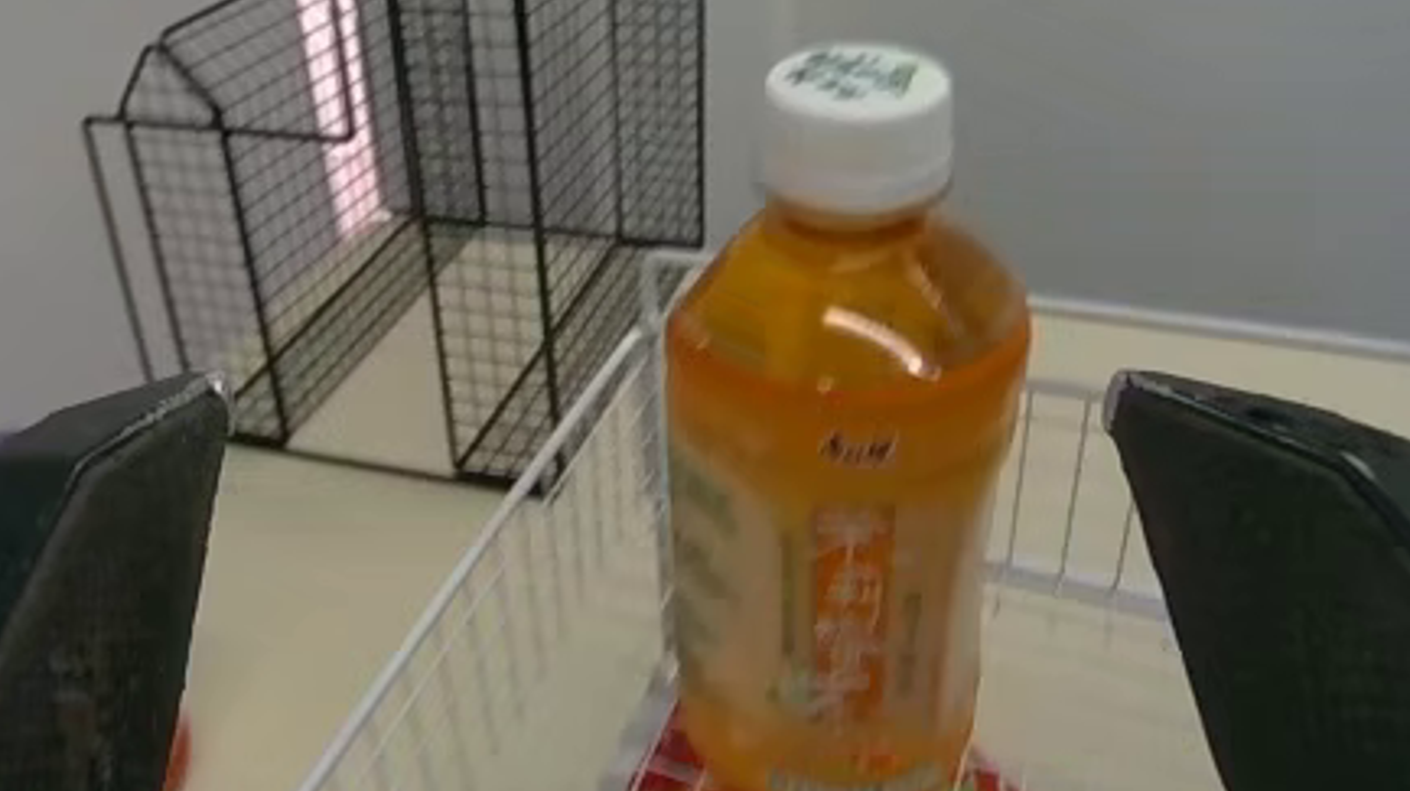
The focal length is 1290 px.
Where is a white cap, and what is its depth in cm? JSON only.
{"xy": [858, 141], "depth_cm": 18.4}
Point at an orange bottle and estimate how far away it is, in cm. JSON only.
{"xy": [851, 343], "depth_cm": 18.7}
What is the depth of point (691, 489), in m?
0.210
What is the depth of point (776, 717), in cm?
22.3
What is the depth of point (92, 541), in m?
0.072
